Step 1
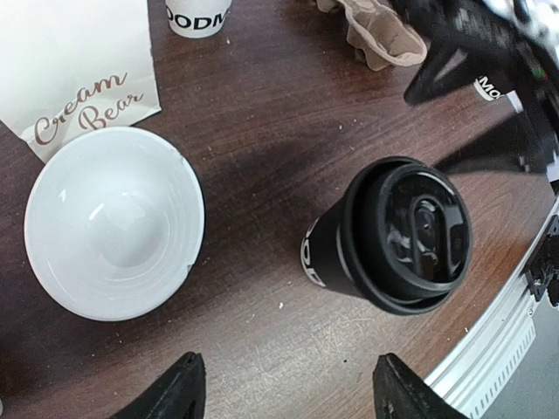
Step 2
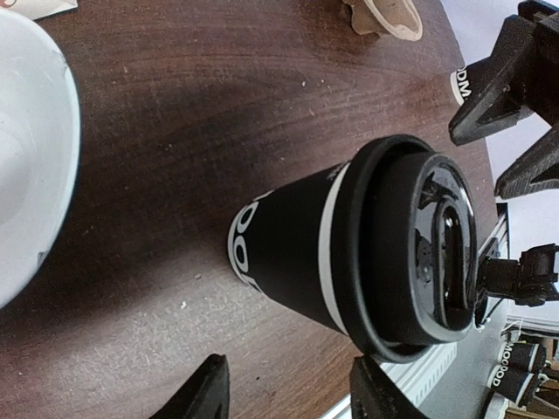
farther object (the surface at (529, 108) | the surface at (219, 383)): the surface at (529, 108)
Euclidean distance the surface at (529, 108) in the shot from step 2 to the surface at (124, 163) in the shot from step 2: 242 mm
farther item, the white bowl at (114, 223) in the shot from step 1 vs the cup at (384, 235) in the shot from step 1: the white bowl
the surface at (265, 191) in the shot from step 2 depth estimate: 194 mm
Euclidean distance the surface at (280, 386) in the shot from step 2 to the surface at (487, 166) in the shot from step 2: 525 mm
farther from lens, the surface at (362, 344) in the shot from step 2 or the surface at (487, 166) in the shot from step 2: the surface at (487, 166) in the shot from step 2
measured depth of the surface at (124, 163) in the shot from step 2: 143 mm
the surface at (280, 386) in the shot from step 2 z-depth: 198 mm
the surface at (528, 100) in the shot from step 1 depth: 104 mm
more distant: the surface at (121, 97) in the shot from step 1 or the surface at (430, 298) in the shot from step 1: the surface at (121, 97) in the shot from step 1
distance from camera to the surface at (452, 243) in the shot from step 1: 143 mm
